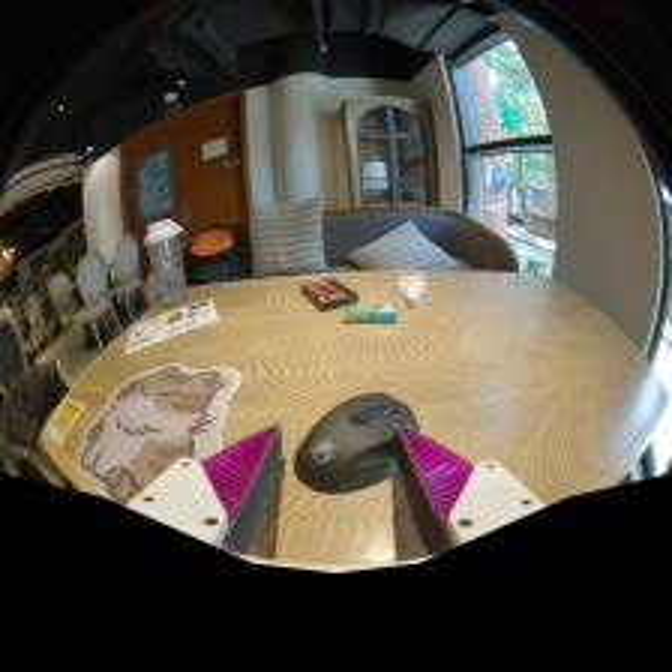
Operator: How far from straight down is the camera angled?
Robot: 59 deg
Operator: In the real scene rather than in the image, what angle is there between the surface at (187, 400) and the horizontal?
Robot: 0 deg
